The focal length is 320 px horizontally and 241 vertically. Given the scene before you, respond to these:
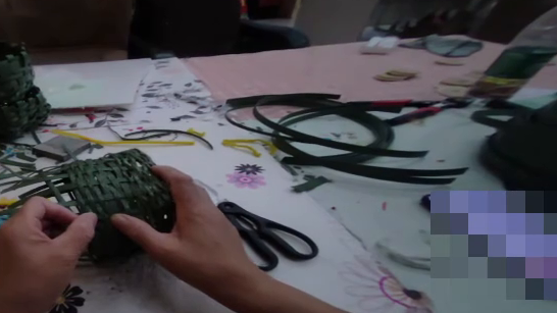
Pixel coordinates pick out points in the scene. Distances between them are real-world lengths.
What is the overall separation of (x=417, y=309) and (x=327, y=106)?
0.557 metres

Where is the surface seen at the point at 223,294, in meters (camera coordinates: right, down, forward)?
(-0.029, 0.129, 0.230)

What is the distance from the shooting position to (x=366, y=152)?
0.662 metres

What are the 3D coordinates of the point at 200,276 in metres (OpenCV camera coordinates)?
(-0.045, 0.114, 0.230)

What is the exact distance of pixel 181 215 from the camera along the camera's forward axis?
0.262 m

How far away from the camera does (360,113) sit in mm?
814

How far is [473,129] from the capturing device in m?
0.814

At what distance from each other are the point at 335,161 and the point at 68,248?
0.481m

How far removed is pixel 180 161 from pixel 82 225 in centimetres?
33.0

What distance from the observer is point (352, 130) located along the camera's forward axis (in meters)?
0.746

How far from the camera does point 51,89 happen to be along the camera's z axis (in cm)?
70.9

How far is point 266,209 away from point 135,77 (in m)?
0.695

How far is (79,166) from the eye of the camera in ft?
0.884

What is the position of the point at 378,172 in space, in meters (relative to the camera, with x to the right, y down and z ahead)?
(0.129, 0.036, 0.615)

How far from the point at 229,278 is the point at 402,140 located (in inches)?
22.16

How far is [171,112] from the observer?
2.379ft

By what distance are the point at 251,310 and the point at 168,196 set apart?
5.12 inches

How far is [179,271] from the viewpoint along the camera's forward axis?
22.9 cm
